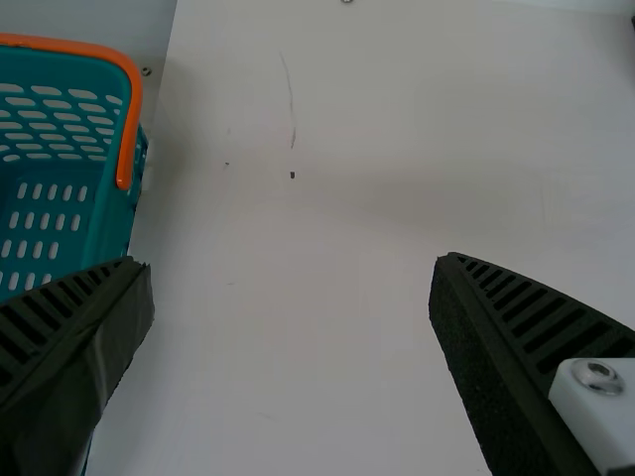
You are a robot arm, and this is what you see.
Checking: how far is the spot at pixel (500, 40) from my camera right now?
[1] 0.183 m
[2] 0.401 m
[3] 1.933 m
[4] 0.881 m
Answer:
2
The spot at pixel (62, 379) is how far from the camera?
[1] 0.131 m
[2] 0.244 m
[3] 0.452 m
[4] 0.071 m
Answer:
4
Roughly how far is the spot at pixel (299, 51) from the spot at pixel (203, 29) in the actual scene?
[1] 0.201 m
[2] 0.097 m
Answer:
2
